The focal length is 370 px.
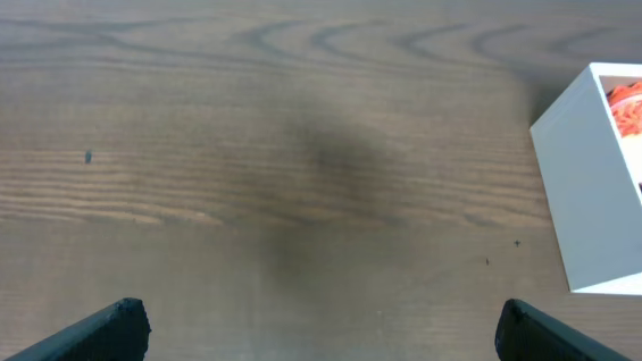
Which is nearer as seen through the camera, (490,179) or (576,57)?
(490,179)

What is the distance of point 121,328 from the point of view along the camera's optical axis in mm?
84

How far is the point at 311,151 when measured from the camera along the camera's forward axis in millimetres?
401

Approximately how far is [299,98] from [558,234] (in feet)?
1.009

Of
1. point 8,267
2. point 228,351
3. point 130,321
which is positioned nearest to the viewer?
point 130,321

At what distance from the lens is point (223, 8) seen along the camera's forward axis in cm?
49.6

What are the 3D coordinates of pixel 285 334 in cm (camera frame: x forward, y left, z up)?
(31.8, 3.1, -13.5)

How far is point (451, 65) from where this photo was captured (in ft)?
1.521

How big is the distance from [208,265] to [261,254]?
5.1 centimetres

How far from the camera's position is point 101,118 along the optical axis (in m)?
0.413

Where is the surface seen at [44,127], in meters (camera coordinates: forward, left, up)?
(0.406, 0.309, 0.059)

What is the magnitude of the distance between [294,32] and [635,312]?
1.548ft

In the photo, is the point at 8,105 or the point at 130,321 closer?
the point at 130,321

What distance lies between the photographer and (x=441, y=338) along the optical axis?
0.321 meters

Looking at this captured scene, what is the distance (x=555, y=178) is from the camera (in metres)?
0.373

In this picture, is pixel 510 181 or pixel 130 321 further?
pixel 510 181

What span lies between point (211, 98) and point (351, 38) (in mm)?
194

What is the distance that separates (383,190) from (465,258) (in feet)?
0.338

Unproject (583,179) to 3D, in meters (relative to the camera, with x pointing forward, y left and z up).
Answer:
(0.330, -0.235, 0.000)

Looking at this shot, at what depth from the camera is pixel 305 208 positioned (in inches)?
14.64

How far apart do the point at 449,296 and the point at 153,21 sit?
485 millimetres

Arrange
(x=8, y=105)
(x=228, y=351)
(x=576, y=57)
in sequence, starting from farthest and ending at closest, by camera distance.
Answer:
(x=576, y=57), (x=8, y=105), (x=228, y=351)

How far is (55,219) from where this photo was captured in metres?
0.359
